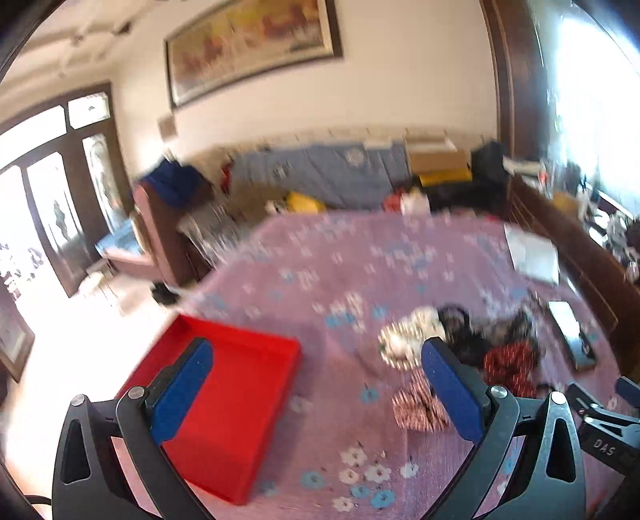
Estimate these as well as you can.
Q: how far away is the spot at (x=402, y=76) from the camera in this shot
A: 1.301 meters.
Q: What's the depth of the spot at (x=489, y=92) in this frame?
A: 1.109 meters.
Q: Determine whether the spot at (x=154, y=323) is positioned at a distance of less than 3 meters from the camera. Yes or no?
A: Yes.
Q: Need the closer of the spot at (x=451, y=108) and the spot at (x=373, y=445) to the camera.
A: The spot at (x=373, y=445).
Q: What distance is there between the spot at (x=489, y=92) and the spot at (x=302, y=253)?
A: 1.853 meters.
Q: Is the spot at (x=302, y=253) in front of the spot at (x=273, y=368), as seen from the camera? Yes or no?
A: No.
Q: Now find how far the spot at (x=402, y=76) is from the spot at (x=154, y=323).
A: 2.591 meters.
